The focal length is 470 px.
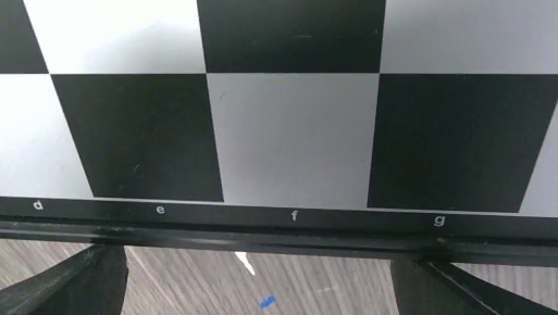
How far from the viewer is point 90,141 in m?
0.115

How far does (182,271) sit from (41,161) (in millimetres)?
66

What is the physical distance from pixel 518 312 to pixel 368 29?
2.39 inches

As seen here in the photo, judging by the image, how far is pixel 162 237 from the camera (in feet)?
0.426

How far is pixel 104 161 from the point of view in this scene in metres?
0.117

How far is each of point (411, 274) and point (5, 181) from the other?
0.114 meters

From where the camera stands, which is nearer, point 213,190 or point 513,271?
point 213,190

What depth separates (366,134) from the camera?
0.350 ft

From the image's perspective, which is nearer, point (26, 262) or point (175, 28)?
point (175, 28)

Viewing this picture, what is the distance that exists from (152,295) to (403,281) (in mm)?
94

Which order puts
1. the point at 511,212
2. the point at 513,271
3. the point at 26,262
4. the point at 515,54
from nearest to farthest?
the point at 515,54
the point at 511,212
the point at 513,271
the point at 26,262

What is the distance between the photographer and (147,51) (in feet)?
0.328

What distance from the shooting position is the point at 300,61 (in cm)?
9.8

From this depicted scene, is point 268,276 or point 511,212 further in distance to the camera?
point 268,276

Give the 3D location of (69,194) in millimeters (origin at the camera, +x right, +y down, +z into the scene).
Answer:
(-57, 10, 125)

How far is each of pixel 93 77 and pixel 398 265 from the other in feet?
0.321

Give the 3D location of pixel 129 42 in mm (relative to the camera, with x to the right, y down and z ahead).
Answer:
(-31, -24, 99)

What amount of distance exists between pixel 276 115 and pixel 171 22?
29 mm

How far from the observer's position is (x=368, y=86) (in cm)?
10.0

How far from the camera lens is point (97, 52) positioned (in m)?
0.101

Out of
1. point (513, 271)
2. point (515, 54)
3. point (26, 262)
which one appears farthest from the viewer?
point (26, 262)

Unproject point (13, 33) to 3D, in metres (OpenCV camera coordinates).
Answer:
(-0.056, -0.026, 0.100)

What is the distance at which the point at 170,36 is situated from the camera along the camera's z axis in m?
0.098
